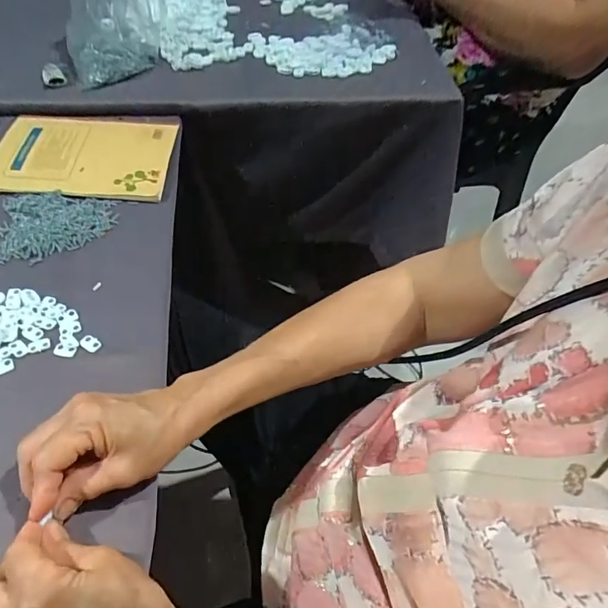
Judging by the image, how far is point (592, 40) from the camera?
73.1cm

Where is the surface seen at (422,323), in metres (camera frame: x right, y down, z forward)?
(0.088, 0.017, 0.376)

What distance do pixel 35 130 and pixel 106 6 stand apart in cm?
23.8

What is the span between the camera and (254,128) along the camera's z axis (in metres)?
0.643

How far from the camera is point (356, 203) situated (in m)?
0.810

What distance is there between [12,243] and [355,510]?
40.7cm

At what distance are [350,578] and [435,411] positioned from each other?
117 millimetres

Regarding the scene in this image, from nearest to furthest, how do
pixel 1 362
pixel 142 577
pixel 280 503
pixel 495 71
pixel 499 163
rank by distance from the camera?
pixel 142 577 → pixel 1 362 → pixel 280 503 → pixel 495 71 → pixel 499 163

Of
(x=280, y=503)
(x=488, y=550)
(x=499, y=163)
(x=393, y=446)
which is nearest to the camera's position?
(x=488, y=550)

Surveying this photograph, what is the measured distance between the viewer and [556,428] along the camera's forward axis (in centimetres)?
21.5

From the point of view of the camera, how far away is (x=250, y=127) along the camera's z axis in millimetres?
640

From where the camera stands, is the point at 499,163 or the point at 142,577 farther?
the point at 499,163

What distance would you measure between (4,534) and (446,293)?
35.8cm

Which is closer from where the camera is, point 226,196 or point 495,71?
point 226,196

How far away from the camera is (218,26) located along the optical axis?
0.773 meters

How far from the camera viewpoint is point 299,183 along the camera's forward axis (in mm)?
742

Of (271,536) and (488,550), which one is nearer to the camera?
(488,550)

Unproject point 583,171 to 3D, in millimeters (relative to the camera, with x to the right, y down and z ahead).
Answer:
(158, -76, 302)

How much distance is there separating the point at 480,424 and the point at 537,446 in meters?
0.025

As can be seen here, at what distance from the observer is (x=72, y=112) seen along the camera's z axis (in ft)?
1.972

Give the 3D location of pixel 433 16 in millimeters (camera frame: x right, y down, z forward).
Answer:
(210, -489, 857)

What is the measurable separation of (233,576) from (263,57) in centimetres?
92.5

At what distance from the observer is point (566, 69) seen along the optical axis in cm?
76.8
